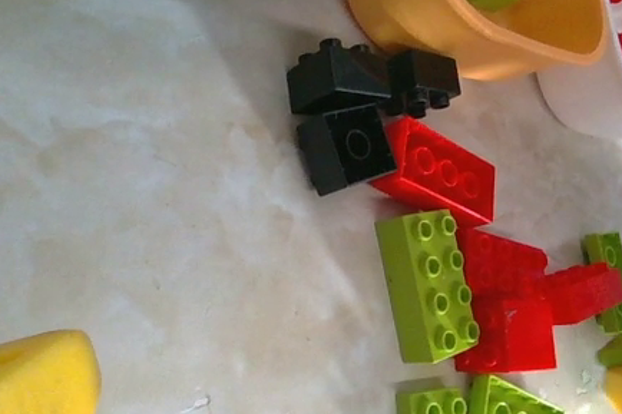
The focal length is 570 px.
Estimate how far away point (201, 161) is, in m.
0.211
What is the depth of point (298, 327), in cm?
22.0
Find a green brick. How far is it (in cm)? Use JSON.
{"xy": [422, 257], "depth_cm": 24.8}
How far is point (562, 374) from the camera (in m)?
0.325
